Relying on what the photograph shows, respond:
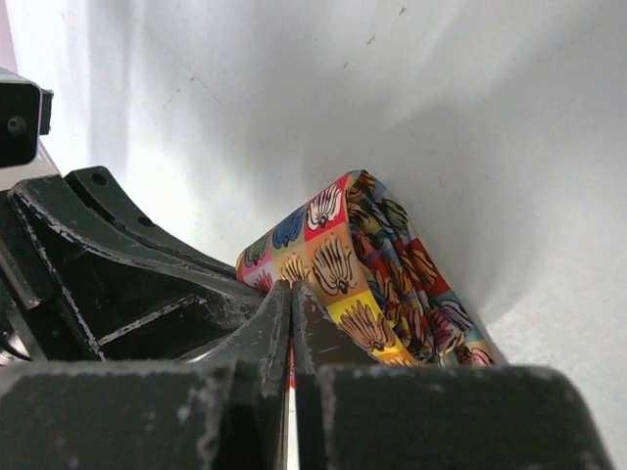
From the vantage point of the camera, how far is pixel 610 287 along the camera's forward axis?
0.408ft

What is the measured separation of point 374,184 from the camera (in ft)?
0.520

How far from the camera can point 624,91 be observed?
107 millimetres

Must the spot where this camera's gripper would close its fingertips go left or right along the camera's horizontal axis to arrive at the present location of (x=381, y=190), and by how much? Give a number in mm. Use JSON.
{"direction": "right", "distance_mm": 34}

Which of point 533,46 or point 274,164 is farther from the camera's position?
point 274,164

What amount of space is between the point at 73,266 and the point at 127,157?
19.5 cm

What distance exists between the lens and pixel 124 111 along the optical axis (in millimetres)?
323

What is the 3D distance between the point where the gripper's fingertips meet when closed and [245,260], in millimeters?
32

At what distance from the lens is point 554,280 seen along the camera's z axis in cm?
13.5

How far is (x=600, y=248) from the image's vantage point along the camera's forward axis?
123mm

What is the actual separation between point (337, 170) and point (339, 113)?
2.5cm

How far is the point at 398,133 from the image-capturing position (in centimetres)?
15.8

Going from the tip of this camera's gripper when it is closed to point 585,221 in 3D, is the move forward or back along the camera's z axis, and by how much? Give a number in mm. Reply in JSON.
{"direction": "back", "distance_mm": 26}

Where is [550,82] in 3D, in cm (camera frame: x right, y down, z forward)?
(6.5, -4.2, 11.8)

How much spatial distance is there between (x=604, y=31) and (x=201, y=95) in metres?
0.194

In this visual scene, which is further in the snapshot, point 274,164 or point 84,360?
point 274,164

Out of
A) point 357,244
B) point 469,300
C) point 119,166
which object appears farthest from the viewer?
point 119,166

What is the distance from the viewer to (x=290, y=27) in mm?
176

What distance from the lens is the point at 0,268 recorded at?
171mm

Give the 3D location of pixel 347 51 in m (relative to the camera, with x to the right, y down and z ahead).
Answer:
(0.013, -0.070, 0.161)

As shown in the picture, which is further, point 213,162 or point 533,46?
point 213,162

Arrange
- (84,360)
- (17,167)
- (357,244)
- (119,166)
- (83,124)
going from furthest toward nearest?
(83,124), (119,166), (17,167), (84,360), (357,244)

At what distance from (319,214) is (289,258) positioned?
20 mm

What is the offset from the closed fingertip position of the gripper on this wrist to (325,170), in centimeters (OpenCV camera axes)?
(1.4, -4.7, 4.1)

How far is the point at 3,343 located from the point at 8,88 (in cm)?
12.1

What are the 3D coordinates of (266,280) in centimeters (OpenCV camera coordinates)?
(-1.8, 1.7, 16.1)

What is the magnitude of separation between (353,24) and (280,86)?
0.049 metres
